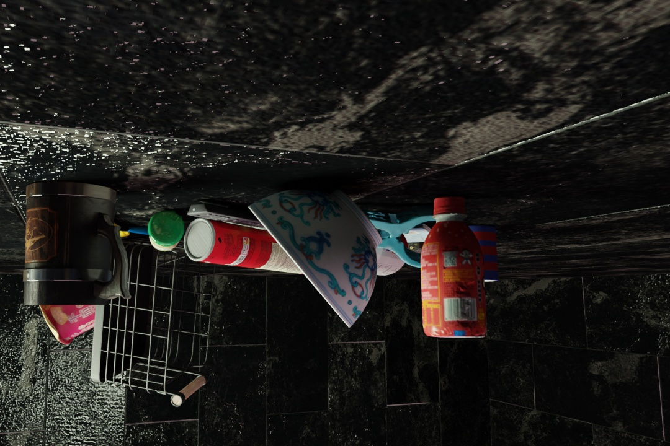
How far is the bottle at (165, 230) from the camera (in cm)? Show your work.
Opposite edges: (165, 210), (165, 251)
Actual size parallel to the image plane ≈ 5.1 cm
Size in the image = 251 − 210 = 41 px
Focal length ≈ 570 px
Distance from the camera = focal length × actual size / size in the image = 570 × 5.1 / 41 = 70.9 cm
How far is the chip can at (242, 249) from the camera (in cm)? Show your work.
Opposite edges: (183, 246), (292, 261)
Actual size parallel to the image plane ≈ 14.0 cm
Size in the image = √((292 − 183)² + (261 − 246)²) = 110 px
Distance from the camera = focal length × actual size / size in the image = 570 × 14.0 / 110 = 72.5 cm
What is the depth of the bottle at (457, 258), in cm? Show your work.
Opposite edges: (453, 197), (452, 337)
Actual size parallel to the image plane ≈ 13.9 cm
Size in the image = √((453 − 452)² + (337 − 197)²) = 140 px
Distance from the camera = focal length × actual size / size in the image = 570 × 13.9 / 140 = 56.6 cm
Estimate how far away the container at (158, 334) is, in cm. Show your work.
Opposite edges: (174, 251), (174, 406)
Actual size parallel to the image plane ≈ 23.3 cm
Size in the image = 406 − 251 = 155 px
Distance from the camera = focal length × actual size / size in the image = 570 × 23.3 / 155 = 85.7 cm
